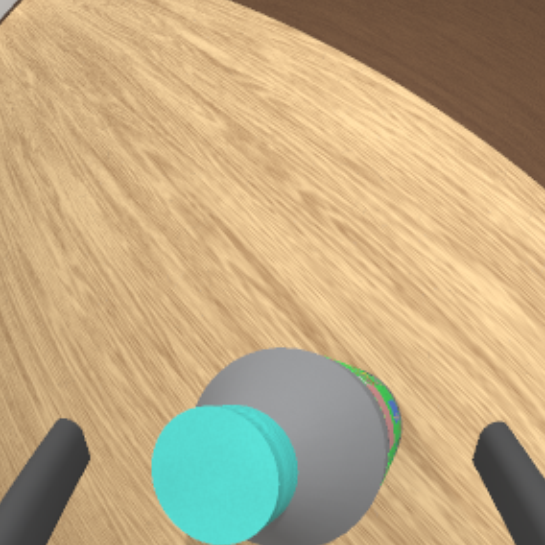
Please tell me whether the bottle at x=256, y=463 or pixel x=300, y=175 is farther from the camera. Pixel x=300, y=175.
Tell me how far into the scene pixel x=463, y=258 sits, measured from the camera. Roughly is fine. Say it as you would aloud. Twenty-one centimetres.
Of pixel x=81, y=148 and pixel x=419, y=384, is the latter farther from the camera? No.
